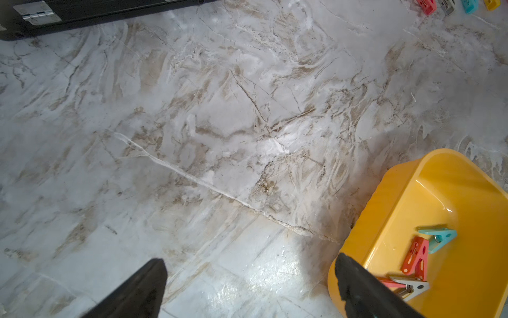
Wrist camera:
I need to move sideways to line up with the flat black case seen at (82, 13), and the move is 21.0cm left.
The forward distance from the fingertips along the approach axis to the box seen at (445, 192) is 16.1cm.
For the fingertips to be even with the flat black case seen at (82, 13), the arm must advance 21.7cm.
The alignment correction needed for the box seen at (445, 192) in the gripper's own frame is 29.5cm right and 6.9cm down.
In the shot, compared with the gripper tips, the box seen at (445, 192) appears higher.
